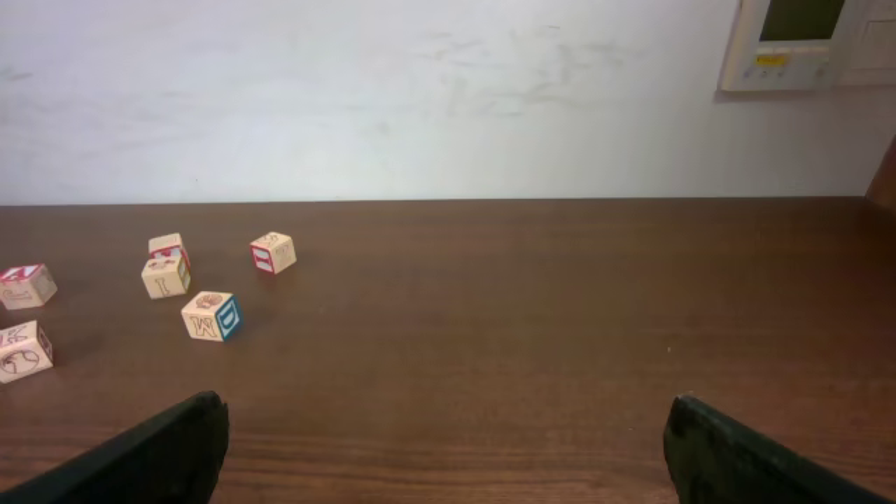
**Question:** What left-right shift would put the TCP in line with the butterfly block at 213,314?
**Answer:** Just about 18.8 centimetres to the left.

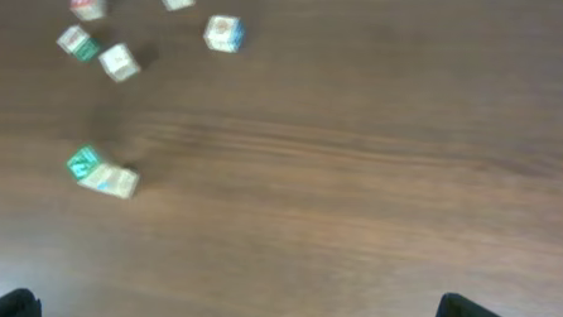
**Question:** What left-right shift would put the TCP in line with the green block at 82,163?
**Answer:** Just about 16.4 centimetres to the left.

